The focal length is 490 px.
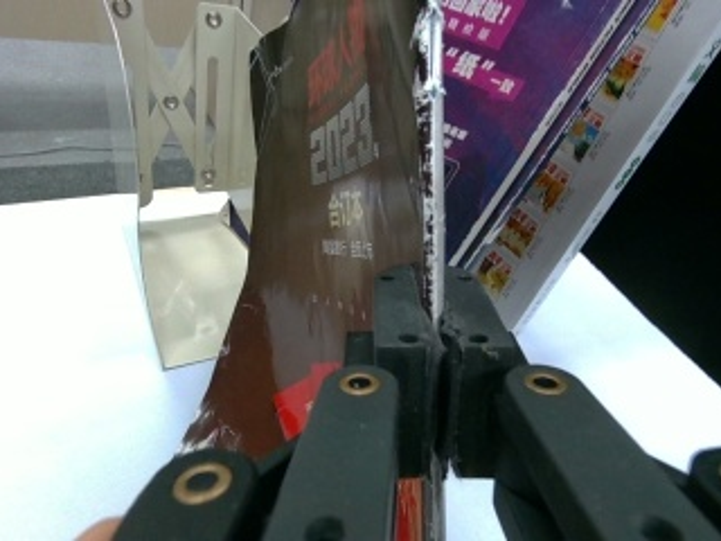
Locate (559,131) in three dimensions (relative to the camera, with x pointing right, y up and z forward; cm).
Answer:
(9.2, 6.4, 22.0)

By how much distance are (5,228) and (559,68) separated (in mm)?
357

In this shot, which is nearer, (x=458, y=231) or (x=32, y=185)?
(x=458, y=231)

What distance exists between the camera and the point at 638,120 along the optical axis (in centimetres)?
24.4

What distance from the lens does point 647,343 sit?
400mm

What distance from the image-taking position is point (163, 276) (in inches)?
13.19

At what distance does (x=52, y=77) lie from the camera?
1817mm

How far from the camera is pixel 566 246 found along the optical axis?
0.959 ft

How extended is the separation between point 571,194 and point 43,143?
168.7 cm

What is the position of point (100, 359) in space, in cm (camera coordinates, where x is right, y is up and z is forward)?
(-14.7, -5.0, 28.2)

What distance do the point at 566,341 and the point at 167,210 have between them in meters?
0.328

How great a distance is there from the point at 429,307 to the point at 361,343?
0.014 m

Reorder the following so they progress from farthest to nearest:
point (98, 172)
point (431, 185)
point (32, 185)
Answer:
point (98, 172) → point (32, 185) → point (431, 185)

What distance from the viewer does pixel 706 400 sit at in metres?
0.364

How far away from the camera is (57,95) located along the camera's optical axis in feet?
5.715

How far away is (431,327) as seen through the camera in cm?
8.7

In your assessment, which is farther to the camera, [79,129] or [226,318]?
[79,129]

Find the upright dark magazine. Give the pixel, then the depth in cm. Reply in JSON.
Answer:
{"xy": [339, 215], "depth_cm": 17.1}
